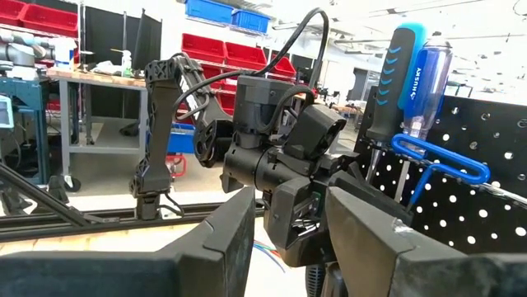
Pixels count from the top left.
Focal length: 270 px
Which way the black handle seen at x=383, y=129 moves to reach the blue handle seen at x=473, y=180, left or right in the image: right.
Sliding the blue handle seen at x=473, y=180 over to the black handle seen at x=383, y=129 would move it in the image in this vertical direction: up.
